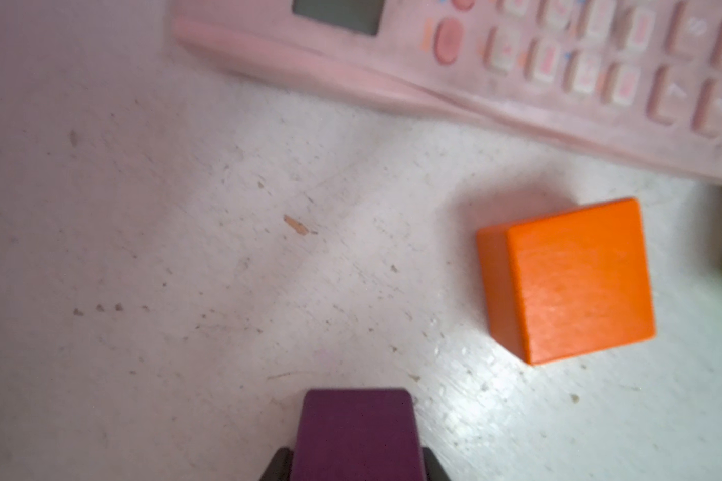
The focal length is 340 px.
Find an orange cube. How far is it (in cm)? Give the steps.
Position in the image: (564, 266)
Edges: (553, 215), (582, 353)
Size in pixels = √((582 − 553)² + (353 − 215)²) = 141 px
Actual size ≈ 2.9 cm
Depth = focal length × actual size / size in pixels = 340 × 2.9 / 141 = 7.0 cm
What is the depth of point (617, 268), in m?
0.072
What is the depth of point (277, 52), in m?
0.072
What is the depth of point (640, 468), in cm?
9.5
